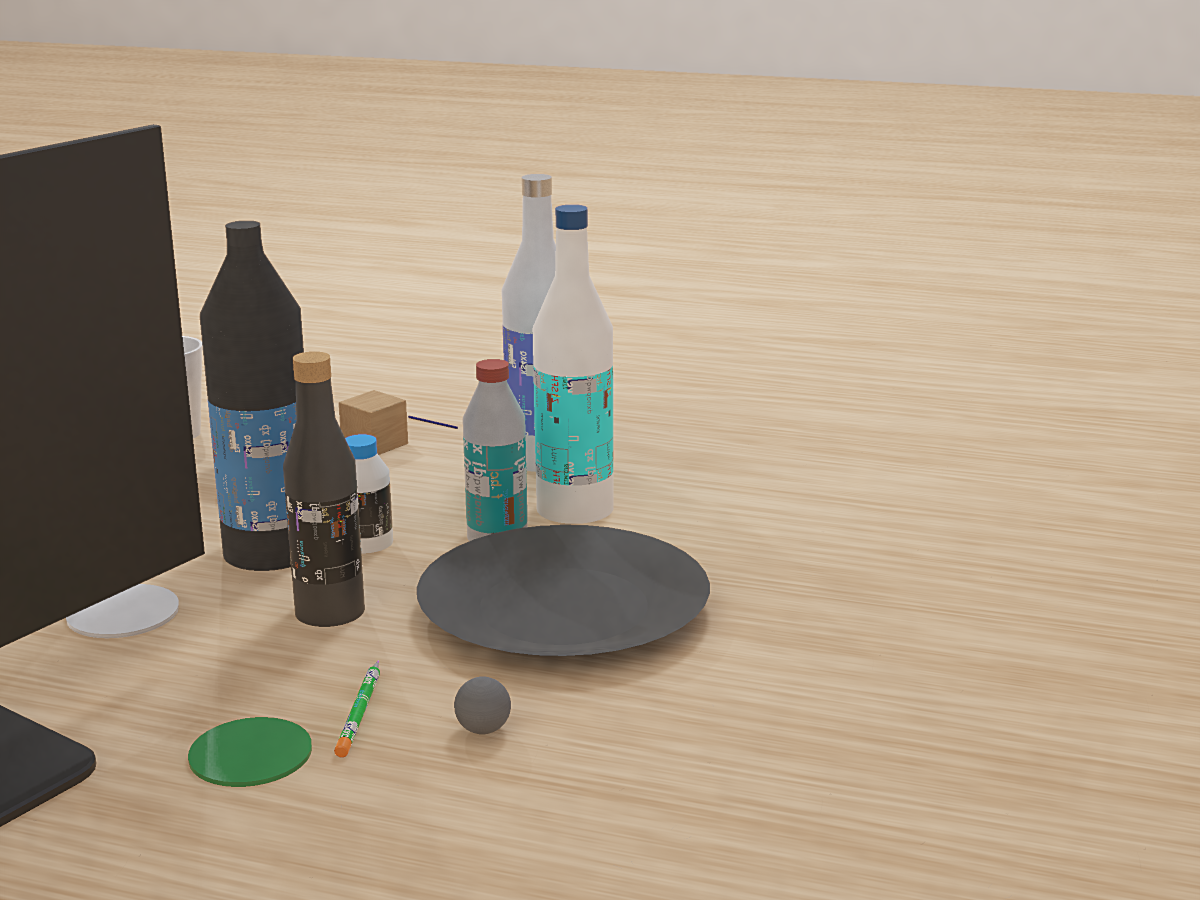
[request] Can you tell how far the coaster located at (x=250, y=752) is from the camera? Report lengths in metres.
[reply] 1.23 meters
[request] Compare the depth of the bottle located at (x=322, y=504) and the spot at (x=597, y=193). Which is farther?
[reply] the spot at (x=597, y=193)
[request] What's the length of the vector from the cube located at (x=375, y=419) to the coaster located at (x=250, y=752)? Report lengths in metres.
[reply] 0.59 meters
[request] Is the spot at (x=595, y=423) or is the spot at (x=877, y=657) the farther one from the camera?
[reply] the spot at (x=595, y=423)
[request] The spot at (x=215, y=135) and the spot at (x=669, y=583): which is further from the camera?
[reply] the spot at (x=215, y=135)
